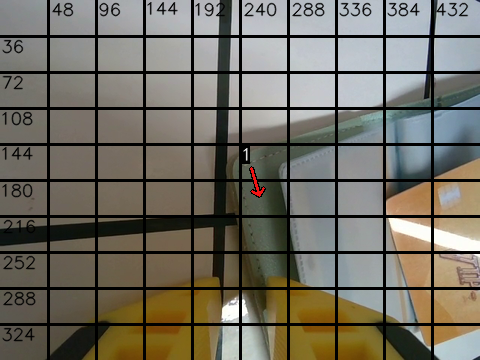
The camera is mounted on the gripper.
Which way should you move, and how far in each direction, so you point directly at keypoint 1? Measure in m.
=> 0.005 meters right; 0.028 meters up
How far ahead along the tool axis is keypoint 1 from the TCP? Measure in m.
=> Around 0.012 meters
